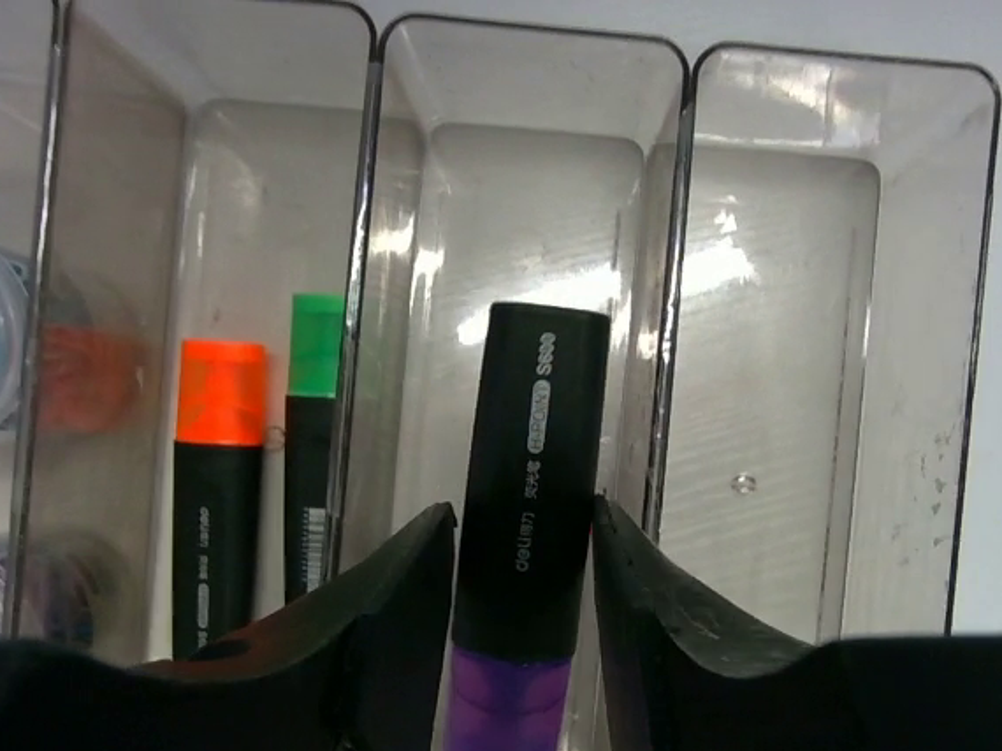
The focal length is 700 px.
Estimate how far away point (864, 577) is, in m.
0.23
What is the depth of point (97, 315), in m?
0.19
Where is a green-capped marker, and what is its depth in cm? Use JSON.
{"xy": [319, 312], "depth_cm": 21.4}
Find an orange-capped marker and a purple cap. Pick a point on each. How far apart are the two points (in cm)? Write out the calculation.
Orange-capped marker: at (220, 414), depth ~ 21.2 cm
Purple cap: at (505, 704), depth ~ 14.0 cm
Difference across the image ~ 11.0 cm
Depth difference = 21.2 - 14.0 = 7.2 cm
Straight-line distance = sqrt(difference across the image**2 + depth difference**2) = sqrt(11.0**2 + 7.2**2) = 13.1 cm
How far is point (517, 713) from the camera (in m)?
0.14
